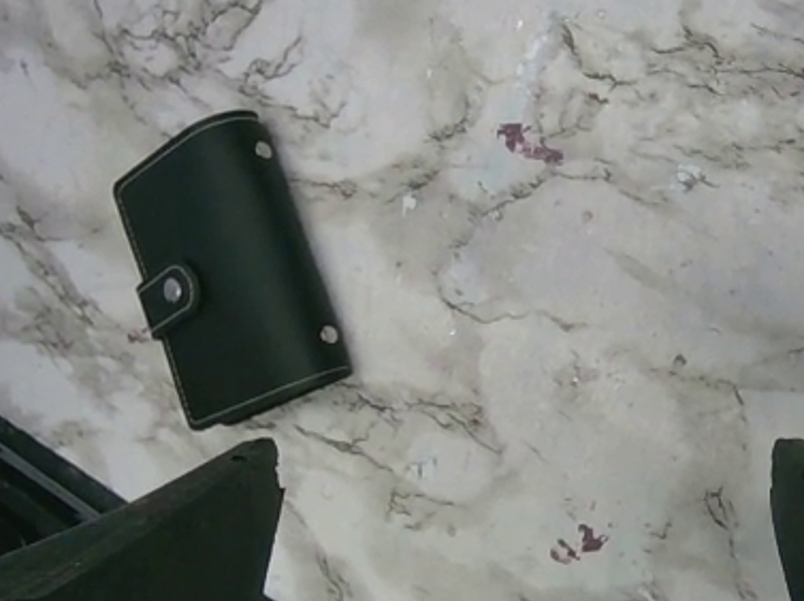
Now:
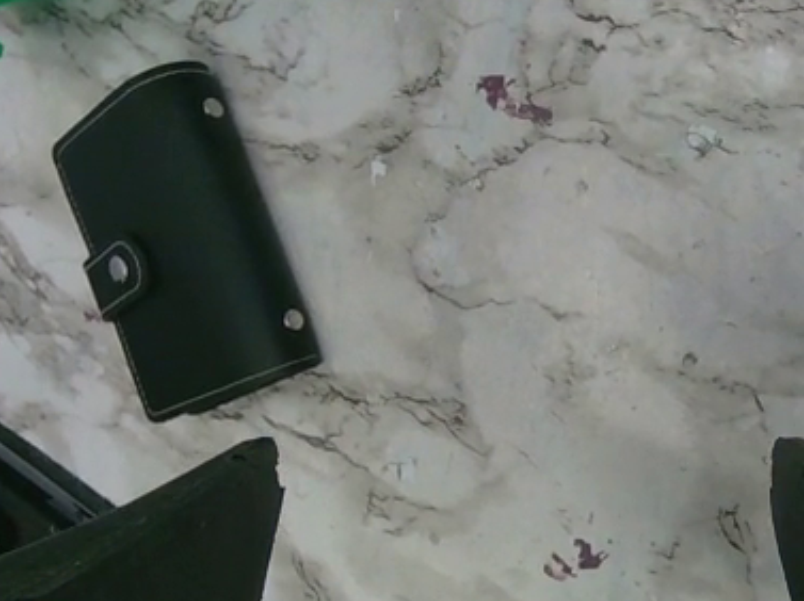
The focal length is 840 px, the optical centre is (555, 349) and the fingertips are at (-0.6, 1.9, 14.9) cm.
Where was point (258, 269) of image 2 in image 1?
[298, 291]
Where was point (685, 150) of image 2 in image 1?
[675, 184]
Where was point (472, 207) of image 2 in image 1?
[491, 235]
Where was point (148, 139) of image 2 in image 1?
[203, 177]
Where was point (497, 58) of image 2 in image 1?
[516, 109]
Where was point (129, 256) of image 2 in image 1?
[183, 278]
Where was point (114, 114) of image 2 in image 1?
[174, 155]
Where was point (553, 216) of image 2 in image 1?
[562, 241]
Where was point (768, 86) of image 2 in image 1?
[743, 131]
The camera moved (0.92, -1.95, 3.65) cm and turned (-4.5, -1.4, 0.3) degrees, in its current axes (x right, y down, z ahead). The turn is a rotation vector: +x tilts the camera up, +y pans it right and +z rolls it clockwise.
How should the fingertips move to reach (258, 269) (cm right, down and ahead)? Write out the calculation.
Same point in image 1: (298, 291)
Lens distortion: small
Corrected for the turn = (298, 291) rotated by (4.5, 1.4, -0.3) degrees = (318, 226)
Disparity in x = 318 - 258 = 60 px
Pixels from centre = 318 - 555 = -237 px
Depth = (focal length × move right - pixels from centre × move ahead) / disparity = (840 × 0.92 - (-237) × 3.65) / 60 = (772.8 - (-865.05)) / 60 = 1637.85 / 60 = 27.3 cm
Right of the camera = (x - centre x) × depth / focal length = (258 - 555) × 27.3 / 840 = -9.7 cm
Down from the camera = (y - centre y) × depth / focal length = (269 - 349) × 27.3 / 840 = -2.6 cm
From the fingertips = (right, down, depth) - fingertips = (-9.7, -2.6, 27.3) - (-0.6, 1.9, 14.9) = (-9.1, -4.5, 12.4) cm
If I closed now, would that point be between the fingertips? no
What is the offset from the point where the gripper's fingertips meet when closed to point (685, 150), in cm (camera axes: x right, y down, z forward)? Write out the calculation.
Same point in image 1: (675, 184)
Lens distortion: small
Corrected for the turn = (675, 184) rotated by (4.5, 1.4, -0.3) degrees = (697, 113)
Disparity in y = 113 - 150 = -37 px
Pixels from centre = 113 - 349 = -236 px
Depth = (focal length × move down - pixels from centre × move ahead) / disparity = (840 × (-1.95) - (-236) × 3.65) / (-37) = (-1638 - (-861.4)) / (-37) = -776.6 / (-37) = 21.0 cm
Right of the camera = (x - centre x) × depth / focal length = (685 - 555) × 21.0 / 840 = 3.2 cm
Down from the camera = (y - centre y) × depth / focal length = (150 - 349) × 21.0 / 840 = -5.0 cm
From the fingertips = (right, down, depth) - fingertips = (3.2, -5.0, 21.0) - (-0.6, 1.9, 14.9) = (3.8, -6.9, 6.1) cm
If I closed now, would that point be between the fingertips? no
